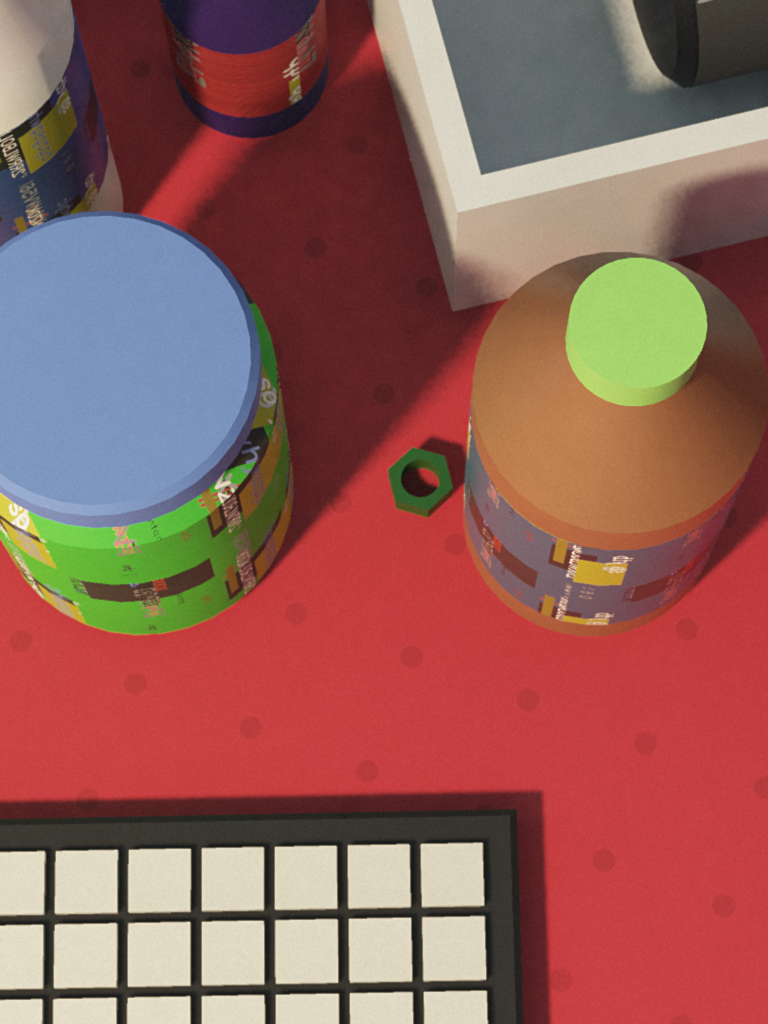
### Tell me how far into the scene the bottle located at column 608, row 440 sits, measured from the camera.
59.2 cm

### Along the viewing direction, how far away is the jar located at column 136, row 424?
60.8 cm

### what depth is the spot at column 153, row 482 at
60.4 cm

